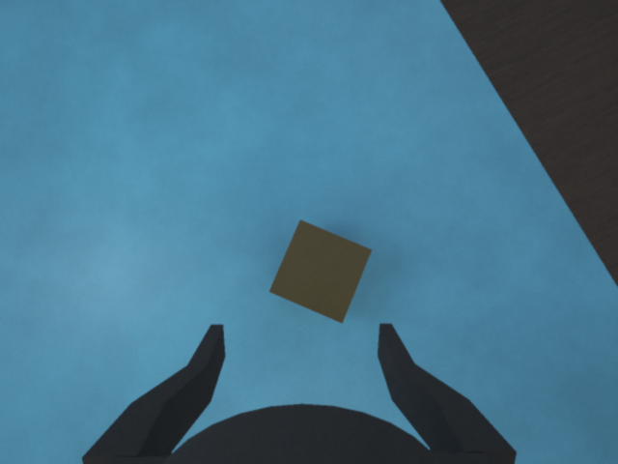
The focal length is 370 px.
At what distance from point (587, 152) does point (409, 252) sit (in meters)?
1.293

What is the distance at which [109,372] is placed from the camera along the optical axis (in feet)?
0.750

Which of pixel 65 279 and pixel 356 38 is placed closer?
pixel 65 279

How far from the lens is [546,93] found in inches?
48.01

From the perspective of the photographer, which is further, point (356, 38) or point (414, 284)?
point (356, 38)

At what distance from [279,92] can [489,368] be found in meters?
0.225

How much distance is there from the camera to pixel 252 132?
0.820ft

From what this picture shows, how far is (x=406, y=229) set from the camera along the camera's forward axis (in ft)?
0.795

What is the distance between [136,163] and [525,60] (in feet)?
4.580

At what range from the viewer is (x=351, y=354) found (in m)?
0.232

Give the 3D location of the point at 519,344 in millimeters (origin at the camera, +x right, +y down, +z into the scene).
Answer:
(132, 71, 233)

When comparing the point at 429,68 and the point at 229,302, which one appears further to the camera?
the point at 429,68

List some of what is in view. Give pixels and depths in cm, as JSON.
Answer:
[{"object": "cube", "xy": [321, 271], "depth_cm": 19.7}]

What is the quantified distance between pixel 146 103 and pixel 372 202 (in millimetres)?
167

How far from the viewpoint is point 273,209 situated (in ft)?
0.798

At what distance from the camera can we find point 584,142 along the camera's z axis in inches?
47.17

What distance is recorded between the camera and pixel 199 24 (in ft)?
0.853

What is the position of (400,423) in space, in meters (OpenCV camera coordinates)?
(0.056, 0.117, 0.226)
